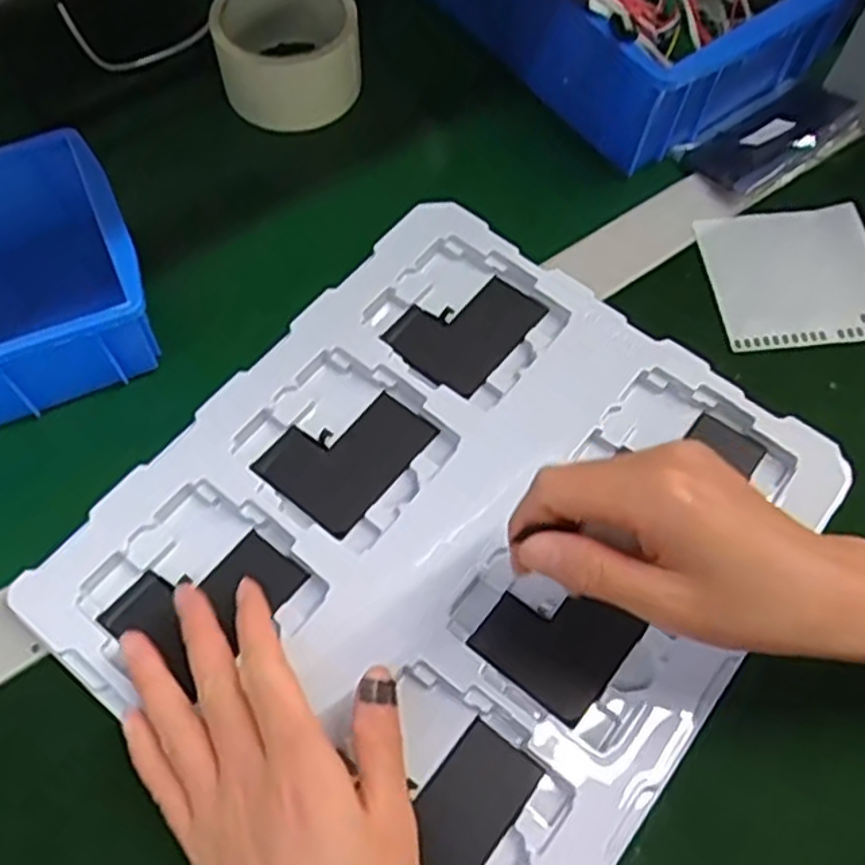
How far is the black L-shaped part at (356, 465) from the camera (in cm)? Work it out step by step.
Edges: (392, 397), (294, 505)
Real size ≈ 7.5 cm
Apparent size = sqrt((392 - 294)^2 + (505 - 397)^2) = 146 px
Focal length ≈ 810 px
Depth = focal length * real size / apparent size = 810 * 7.5 / 146 = 41.6 cm
